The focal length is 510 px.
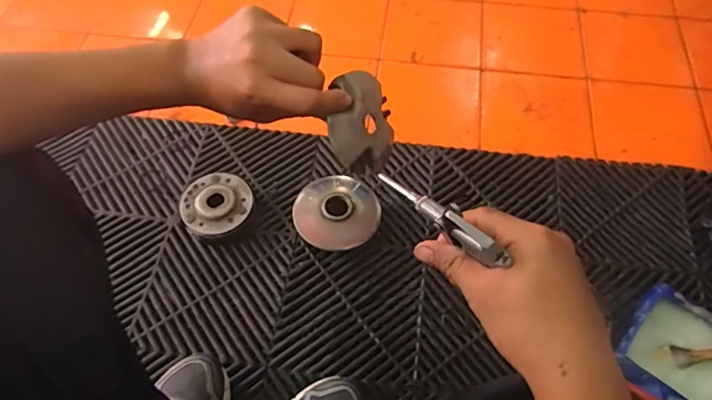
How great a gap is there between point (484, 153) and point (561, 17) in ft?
1.242

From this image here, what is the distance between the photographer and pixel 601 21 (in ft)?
3.276

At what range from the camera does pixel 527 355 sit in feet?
0.926

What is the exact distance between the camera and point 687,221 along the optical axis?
2.564ft

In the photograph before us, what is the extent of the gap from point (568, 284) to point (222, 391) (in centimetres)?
51.0

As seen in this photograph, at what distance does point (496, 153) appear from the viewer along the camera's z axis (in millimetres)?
850

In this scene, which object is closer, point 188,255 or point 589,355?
point 589,355

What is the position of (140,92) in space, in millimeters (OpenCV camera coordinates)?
(-168, -84, 396)

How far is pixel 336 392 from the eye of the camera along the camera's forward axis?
24.43 inches

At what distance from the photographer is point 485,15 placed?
1032 millimetres

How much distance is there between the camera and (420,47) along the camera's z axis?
0.989 meters

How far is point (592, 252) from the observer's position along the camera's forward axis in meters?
0.762

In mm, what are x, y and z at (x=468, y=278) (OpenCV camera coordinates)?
(71, 49, 318)

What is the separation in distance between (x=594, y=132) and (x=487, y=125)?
18.2 cm

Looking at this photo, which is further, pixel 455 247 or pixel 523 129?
pixel 523 129

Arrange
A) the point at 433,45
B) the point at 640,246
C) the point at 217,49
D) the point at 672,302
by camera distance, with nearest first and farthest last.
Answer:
the point at 217,49 < the point at 672,302 < the point at 640,246 < the point at 433,45

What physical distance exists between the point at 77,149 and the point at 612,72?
3.177 ft

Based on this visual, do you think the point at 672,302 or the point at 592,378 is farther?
the point at 672,302

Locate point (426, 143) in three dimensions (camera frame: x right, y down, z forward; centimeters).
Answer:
(12.5, -9.9, 88.9)

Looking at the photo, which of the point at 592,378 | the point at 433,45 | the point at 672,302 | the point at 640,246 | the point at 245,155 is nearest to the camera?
the point at 592,378

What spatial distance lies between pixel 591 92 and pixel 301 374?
0.702 meters

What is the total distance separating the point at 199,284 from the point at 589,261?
0.584m

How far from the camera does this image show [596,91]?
3.010 ft
